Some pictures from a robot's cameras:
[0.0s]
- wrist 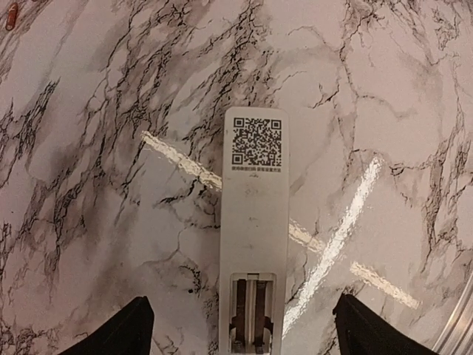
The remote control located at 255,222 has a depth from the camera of 125mm.
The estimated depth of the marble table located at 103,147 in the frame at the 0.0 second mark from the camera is 146mm.
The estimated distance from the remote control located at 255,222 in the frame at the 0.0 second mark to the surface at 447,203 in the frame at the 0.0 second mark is 158mm.
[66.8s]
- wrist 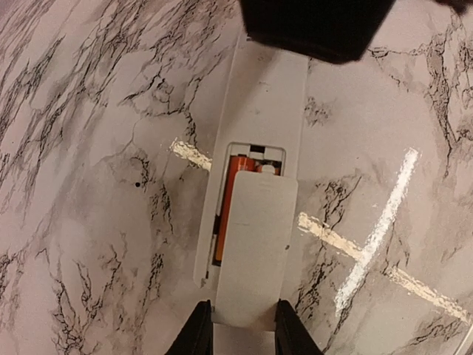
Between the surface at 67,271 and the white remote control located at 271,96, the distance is 158mm.
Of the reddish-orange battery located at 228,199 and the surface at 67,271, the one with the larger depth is the surface at 67,271.
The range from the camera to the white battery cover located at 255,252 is 89mm.
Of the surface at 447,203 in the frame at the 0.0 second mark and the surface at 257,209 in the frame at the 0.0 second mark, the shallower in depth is the surface at 257,209 in the frame at the 0.0 second mark.
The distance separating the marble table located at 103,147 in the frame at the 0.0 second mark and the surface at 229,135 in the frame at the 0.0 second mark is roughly 86mm.
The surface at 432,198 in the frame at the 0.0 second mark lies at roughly 150mm from the camera.
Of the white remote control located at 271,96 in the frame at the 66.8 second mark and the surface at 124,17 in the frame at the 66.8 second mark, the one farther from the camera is the surface at 124,17 in the frame at the 66.8 second mark.
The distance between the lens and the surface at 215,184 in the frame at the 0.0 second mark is 147mm.
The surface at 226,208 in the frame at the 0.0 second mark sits 124mm from the camera.
